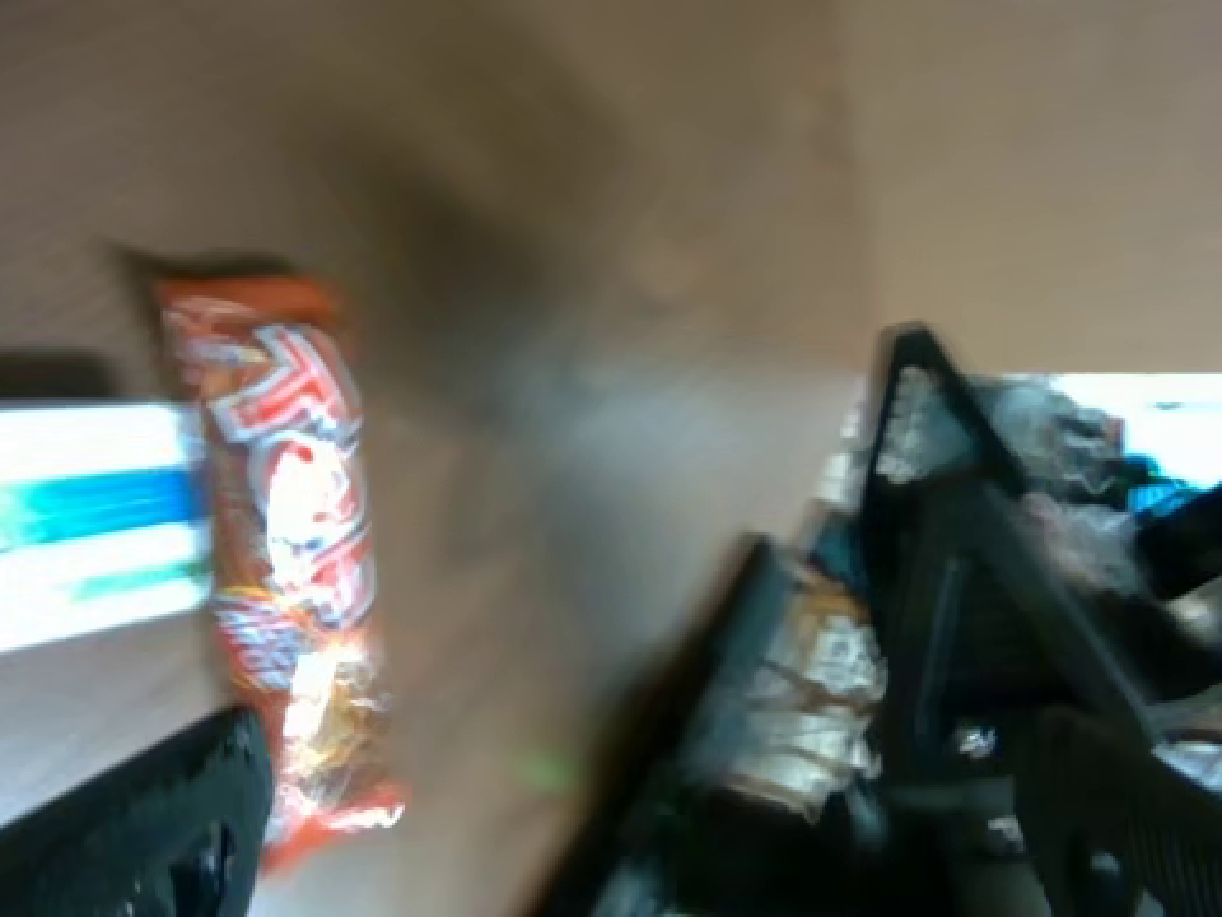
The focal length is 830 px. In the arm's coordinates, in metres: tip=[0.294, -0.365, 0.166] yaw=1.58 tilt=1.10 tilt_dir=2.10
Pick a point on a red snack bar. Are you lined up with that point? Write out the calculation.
Red snack bar: pixel (255, 347)
Going straight down, the gripper lands at: (1, 610)
Error right in the image ≈ 0.061 m
Error up in the image ≈ 0.063 m
Image right, in the arm's axes = (cos(yaw), sin(yaw)) = (cos(1.58), sin(1.58)) = (-0.009, 1.000)
Image up, in the arm's axes = (-sin(yaw), cos(yaw)) = (-1.000, -0.009)
Move = error right × image right + error up × image up = 0.061 × (-0.009, 1.000) + 0.063 × (-1.000, -0.009) = (-0.064, 0.060) m
New position = tip + move = (0.294, -0.365) + (-0.064, 0.060) = (0.230, -0.305) m
Distance to move = √((-0.064)² + 0.060²) = 0.088 m
Lined up (within 0.02 m)? 0.088 ≥ 0.02, so no
